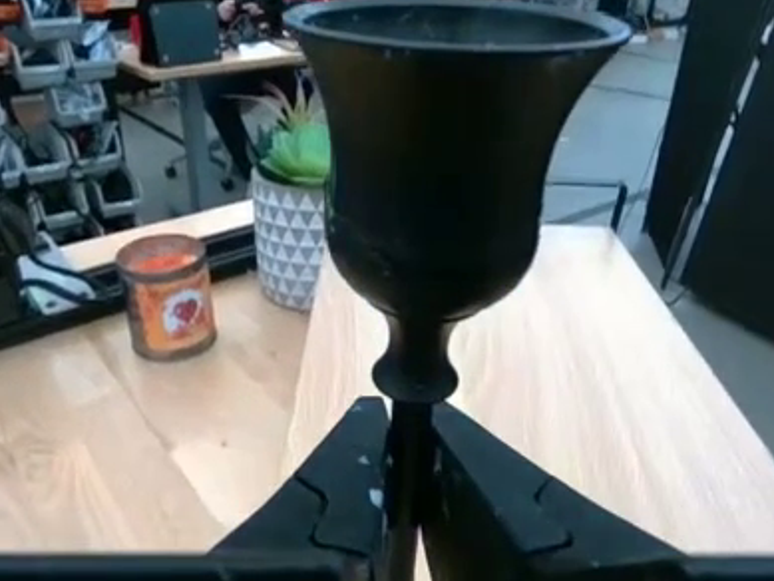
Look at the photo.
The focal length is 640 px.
[request] Actual length of the orange jar candle, please. (in cm)
[reply] 11.1 cm.
[request] The orange jar candle — how wide is it in reality? (in cm)
[reply] 6.9 cm.
